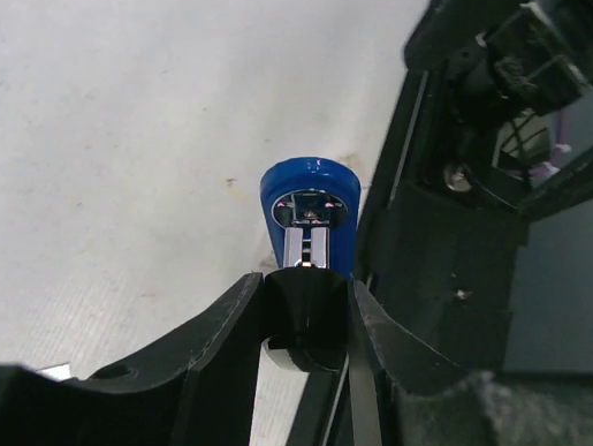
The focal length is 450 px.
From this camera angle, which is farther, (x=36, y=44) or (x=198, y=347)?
(x=36, y=44)

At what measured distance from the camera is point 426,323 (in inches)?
14.42

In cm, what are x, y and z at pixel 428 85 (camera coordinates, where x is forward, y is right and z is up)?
(42.0, 12.4, 12.8)

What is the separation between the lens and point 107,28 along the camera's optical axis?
351 mm

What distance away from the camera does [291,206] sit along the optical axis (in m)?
0.167

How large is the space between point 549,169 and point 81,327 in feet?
1.429

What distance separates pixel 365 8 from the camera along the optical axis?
1.406 ft

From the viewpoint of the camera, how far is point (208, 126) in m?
0.354

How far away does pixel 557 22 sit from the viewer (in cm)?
29.3

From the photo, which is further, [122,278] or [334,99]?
[334,99]

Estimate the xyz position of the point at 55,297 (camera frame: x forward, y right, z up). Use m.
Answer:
(0.296, -0.155, -0.048)

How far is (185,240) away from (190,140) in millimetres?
77

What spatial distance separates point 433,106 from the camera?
41.3 cm

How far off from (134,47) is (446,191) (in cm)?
28.1

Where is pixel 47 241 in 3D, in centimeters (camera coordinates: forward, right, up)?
(30.3, -16.3, -1.2)

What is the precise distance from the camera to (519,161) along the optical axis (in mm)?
433

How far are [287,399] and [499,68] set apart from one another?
37.6cm

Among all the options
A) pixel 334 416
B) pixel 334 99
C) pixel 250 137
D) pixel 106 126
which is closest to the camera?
pixel 334 416

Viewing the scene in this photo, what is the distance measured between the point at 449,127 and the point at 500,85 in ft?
0.193

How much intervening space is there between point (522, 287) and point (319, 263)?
32.7 cm

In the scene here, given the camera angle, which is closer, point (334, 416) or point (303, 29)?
point (334, 416)

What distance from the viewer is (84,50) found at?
342mm

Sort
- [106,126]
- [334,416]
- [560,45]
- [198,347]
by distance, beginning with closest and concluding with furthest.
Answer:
[334,416], [198,347], [560,45], [106,126]
